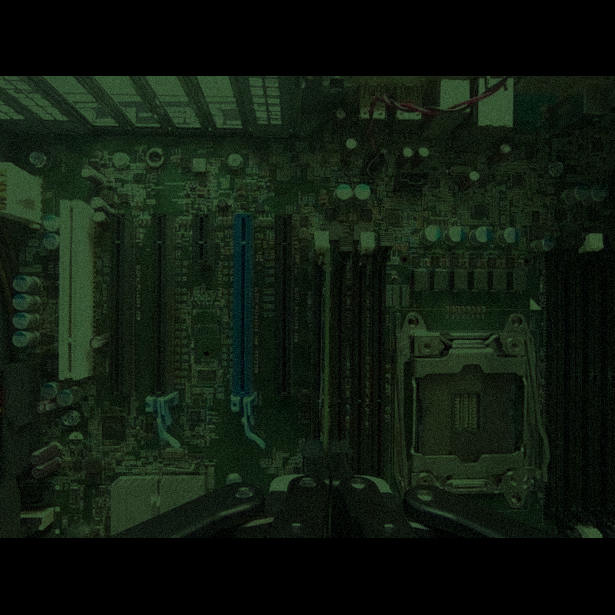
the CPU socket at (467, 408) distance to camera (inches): 8
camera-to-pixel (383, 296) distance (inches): 8
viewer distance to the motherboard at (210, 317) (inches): 8
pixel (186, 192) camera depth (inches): 8
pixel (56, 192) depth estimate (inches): 8
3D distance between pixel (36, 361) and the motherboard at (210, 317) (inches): 3
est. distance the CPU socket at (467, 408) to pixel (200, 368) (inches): 6
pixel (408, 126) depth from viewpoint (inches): 8
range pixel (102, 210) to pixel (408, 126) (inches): 6
